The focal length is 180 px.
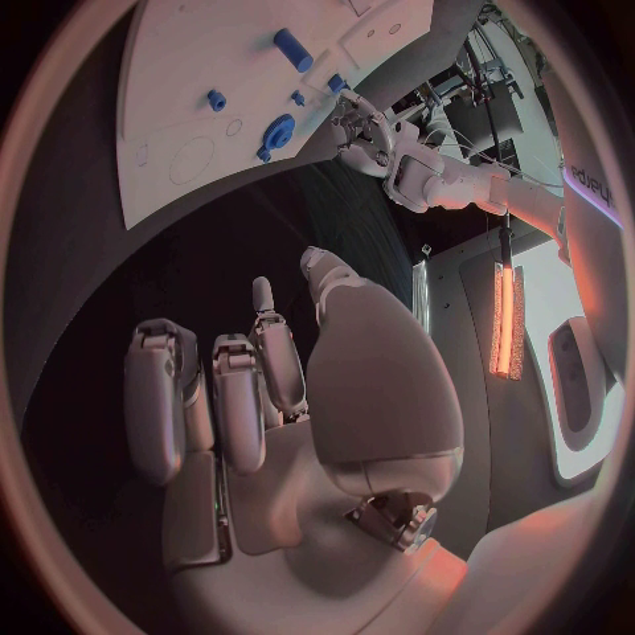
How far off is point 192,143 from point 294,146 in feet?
0.901

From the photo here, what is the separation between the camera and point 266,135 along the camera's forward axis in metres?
0.220

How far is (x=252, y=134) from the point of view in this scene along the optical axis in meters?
0.202

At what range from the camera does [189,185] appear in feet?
0.635

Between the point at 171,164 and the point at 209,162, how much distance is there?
6.6cm

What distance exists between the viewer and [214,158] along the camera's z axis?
0.189m

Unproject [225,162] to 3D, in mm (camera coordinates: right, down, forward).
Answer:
(-131, -189, 214)

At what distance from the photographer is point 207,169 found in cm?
19.6

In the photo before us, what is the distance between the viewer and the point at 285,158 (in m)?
0.366

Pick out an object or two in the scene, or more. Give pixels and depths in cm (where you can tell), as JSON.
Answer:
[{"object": "board", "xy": [187, 118]}, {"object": "peg", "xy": [294, 52]}, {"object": "gear", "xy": [278, 132], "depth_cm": 22.5}]

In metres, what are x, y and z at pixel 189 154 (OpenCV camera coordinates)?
(-0.142, -0.152, 0.146)

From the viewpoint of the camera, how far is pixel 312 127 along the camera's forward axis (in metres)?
0.308

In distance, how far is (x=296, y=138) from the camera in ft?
1.024
